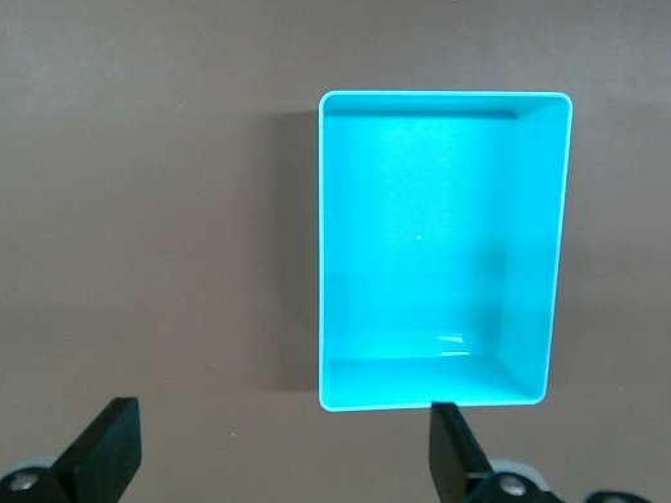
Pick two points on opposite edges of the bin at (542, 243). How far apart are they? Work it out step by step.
Physical size ≈ 25.8 cm
Opposite edges: (319, 251), (560, 251)
Size in pixels = 560 - 319 = 241 px
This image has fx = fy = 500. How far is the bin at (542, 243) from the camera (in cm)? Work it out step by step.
Depth = focal length · physical size / size in pixels = 500 · 25.8 / 241 = 53.5 cm
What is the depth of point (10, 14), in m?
0.523
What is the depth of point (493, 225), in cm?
59.1
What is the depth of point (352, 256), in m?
0.589
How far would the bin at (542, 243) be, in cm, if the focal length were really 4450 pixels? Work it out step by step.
Depth = focal length · physical size / size in pixels = 4450 · 25.8 / 241 = 476.4 cm
